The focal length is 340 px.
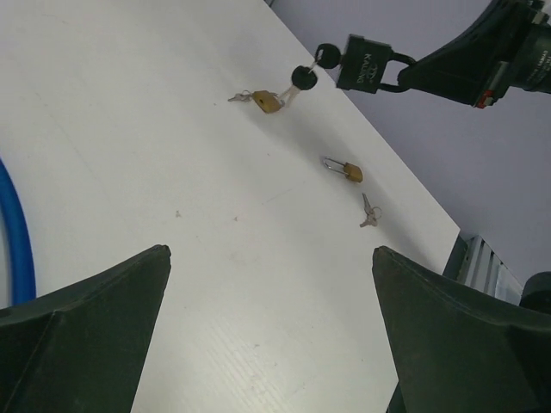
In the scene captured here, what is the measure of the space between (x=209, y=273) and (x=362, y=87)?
0.267 meters

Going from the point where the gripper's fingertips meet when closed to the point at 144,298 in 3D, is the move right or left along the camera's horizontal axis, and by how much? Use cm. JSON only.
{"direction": "left", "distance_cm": 4.5}

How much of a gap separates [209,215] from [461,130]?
0.582m

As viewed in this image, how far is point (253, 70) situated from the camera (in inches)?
21.46

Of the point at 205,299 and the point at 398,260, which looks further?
the point at 205,299

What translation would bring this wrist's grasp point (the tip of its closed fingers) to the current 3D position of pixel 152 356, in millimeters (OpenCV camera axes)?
(-82, 82, 80)

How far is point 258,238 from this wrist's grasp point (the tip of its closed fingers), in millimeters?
199

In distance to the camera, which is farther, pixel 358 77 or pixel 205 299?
pixel 358 77

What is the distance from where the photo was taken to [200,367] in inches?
9.58

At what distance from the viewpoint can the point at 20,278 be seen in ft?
0.666

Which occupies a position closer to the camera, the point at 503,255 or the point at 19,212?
the point at 19,212

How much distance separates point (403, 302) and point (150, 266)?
0.094 metres

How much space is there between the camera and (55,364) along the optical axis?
0.241 feet

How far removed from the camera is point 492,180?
2.190ft

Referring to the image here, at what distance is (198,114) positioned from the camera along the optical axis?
40.1cm

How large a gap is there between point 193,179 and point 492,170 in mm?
611

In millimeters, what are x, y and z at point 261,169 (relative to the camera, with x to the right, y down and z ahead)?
(-20, -51, 412)

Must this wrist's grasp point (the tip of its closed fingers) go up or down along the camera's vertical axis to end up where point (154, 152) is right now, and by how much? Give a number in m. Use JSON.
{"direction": "up", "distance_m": 0.076}

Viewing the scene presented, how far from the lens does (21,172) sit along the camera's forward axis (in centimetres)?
24.6

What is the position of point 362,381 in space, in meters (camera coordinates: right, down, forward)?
(0.082, 0.166, 0.323)

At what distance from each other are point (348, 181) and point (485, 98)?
0.219 metres

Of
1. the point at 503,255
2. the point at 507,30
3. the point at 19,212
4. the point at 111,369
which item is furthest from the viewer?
the point at 503,255

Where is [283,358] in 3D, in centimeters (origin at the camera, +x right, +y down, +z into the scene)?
(0.5, 12.7, 28.8)

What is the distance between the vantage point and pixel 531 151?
0.618 meters

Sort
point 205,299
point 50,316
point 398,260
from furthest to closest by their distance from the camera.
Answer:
point 205,299 → point 398,260 → point 50,316

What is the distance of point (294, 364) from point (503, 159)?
604 millimetres

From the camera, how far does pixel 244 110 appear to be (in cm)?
46.5
